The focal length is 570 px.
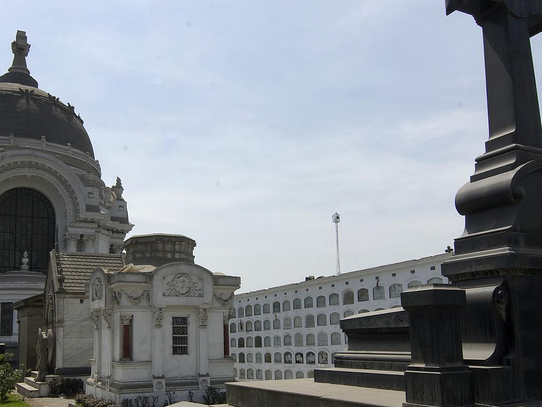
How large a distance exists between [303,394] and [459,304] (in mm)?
2212

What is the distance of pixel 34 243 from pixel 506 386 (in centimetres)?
3811

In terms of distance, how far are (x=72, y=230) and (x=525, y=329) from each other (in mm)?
35797

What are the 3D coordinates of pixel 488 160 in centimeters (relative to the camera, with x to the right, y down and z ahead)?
(243, -46, 692)

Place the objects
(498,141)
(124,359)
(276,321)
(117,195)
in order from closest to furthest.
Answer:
1. (498,141)
2. (124,359)
3. (276,321)
4. (117,195)

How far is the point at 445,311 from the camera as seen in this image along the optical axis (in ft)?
17.8

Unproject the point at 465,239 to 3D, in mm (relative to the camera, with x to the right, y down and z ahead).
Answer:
(2097, 412, 6564)

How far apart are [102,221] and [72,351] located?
2183cm

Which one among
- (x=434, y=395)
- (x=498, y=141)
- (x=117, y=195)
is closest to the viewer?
(x=434, y=395)

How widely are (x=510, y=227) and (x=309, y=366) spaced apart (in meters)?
23.8

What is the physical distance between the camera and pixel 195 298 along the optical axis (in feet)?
48.2

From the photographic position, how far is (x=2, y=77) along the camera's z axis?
51.4 meters

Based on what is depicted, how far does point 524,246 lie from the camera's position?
6134mm

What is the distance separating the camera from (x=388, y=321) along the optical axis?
718 cm

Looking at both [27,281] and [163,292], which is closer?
[163,292]

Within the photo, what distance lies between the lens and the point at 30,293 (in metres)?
34.2

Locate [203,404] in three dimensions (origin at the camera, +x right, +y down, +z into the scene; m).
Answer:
(-1.49, 4.41, 12.08)

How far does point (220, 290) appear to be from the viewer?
15160 millimetres

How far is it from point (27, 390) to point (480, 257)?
17433 millimetres

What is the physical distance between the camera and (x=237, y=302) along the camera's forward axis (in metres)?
35.5

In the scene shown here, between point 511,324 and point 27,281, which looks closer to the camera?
point 511,324

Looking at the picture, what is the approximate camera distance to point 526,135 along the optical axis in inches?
270

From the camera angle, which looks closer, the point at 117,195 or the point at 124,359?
the point at 124,359
